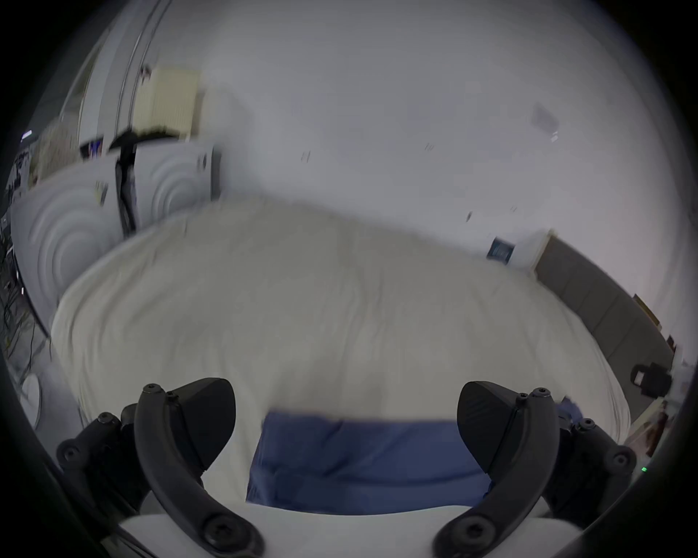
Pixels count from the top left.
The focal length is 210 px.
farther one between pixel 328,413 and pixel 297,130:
pixel 297,130
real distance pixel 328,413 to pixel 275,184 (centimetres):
123.0
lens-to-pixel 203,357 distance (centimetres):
26.5
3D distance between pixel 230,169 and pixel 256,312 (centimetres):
122.9
